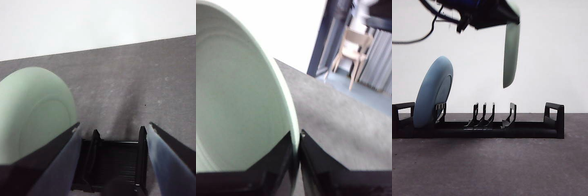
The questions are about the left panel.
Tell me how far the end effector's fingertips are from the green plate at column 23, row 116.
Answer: About 19.4 cm straight-line.
